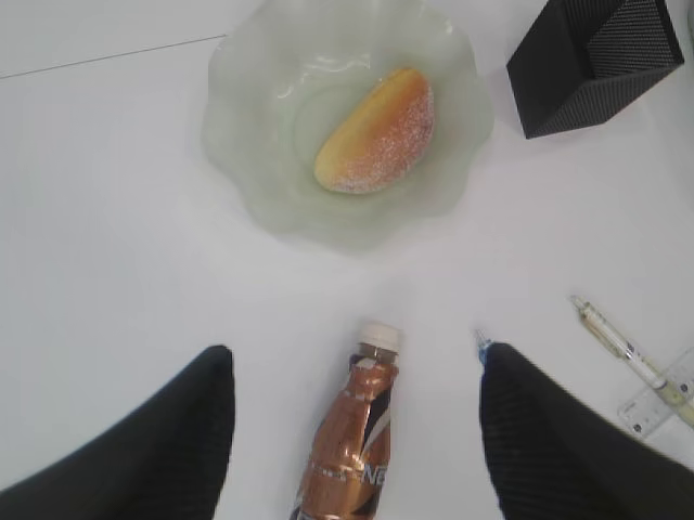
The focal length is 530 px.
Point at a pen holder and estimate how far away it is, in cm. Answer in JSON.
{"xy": [589, 56], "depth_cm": 45.8}
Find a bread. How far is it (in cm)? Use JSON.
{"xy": [382, 140], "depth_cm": 39.5}
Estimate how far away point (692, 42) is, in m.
0.478
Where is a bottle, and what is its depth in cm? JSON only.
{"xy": [343, 479], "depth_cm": 36.1}
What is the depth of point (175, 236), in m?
0.443
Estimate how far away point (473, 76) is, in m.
0.412
